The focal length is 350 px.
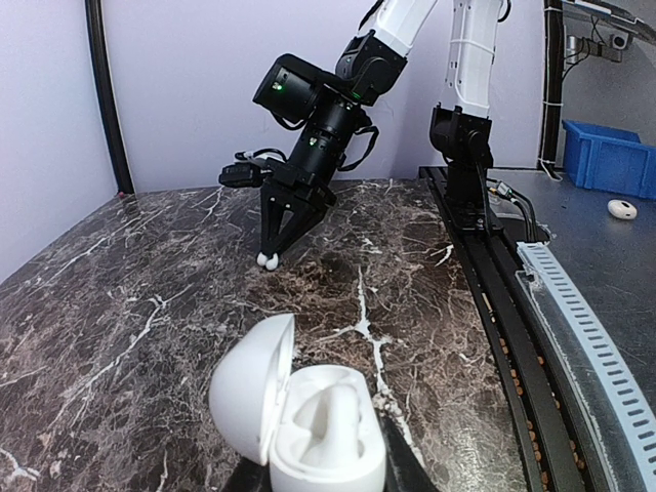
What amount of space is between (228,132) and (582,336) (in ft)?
2.405

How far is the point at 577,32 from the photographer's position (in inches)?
21.78

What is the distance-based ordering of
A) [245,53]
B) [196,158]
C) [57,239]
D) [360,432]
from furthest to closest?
1. [196,158]
2. [245,53]
3. [57,239]
4. [360,432]

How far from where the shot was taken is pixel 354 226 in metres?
0.492

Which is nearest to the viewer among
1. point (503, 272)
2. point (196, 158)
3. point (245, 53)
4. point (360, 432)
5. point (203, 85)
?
point (360, 432)

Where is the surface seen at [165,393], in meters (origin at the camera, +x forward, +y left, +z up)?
(0.253, 0.126, -0.119)

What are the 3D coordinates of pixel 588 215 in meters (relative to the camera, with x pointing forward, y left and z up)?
(0.458, -0.441, 0.052)

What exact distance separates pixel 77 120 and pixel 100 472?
0.753m

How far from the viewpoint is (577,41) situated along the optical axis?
50.0cm

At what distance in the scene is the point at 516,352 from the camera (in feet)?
0.845

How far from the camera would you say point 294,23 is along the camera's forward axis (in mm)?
602

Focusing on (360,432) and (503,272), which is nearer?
(360,432)

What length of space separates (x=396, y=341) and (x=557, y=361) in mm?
143

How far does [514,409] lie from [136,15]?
37.52 inches

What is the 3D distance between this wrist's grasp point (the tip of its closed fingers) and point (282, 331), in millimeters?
34

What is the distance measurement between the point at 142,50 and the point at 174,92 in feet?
0.454

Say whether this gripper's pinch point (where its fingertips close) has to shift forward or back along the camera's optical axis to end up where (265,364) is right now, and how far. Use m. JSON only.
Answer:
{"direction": "back", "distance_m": 0.017}

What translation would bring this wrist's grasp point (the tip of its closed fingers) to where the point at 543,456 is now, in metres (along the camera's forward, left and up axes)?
(0.081, -0.148, -0.086)

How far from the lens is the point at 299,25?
23.76 inches

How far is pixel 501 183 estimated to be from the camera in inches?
20.30

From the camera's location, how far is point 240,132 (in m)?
0.729

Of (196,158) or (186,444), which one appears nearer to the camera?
(186,444)

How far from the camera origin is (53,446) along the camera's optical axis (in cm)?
19.4

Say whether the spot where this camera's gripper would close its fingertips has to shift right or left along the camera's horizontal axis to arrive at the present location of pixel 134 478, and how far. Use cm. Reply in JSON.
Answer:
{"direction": "left", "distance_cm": 4.2}

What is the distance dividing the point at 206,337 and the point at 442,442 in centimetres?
22.3

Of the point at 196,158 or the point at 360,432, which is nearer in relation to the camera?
the point at 360,432

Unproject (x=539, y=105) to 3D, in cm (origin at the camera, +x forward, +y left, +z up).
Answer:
(60.8, -47.0, 30.4)
